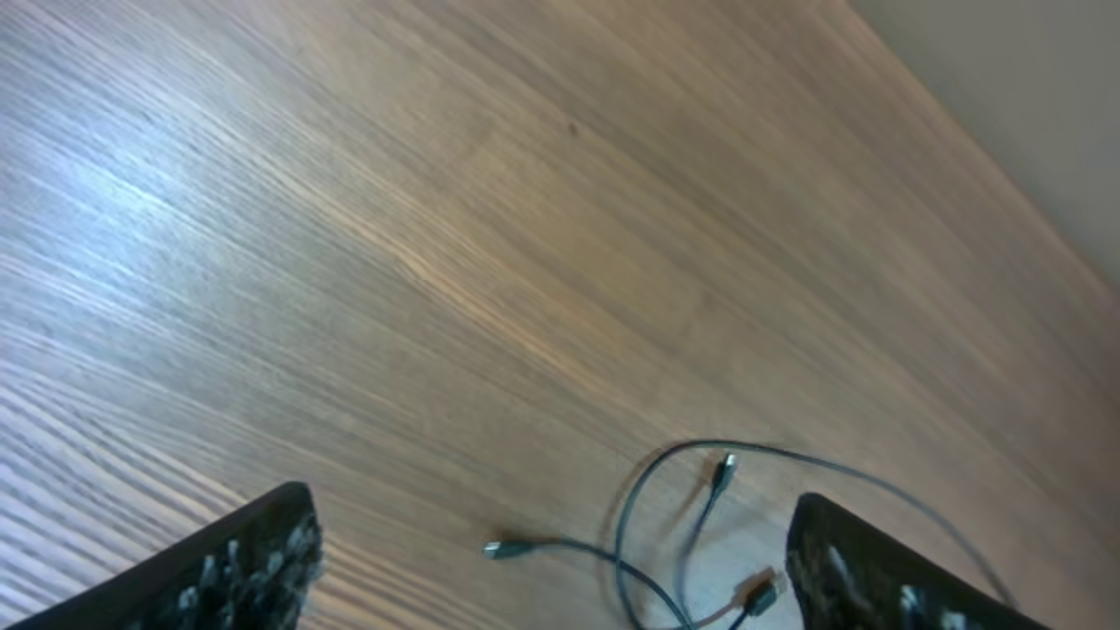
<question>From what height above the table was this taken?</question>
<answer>It's 28.9 centimetres up.</answer>
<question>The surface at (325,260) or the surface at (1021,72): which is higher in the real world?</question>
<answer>The surface at (1021,72) is higher.</answer>
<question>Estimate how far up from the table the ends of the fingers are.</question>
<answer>I'd estimate 19.8 centimetres.</answer>
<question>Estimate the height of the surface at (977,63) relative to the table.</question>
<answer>It's 3.6 centimetres up.</answer>
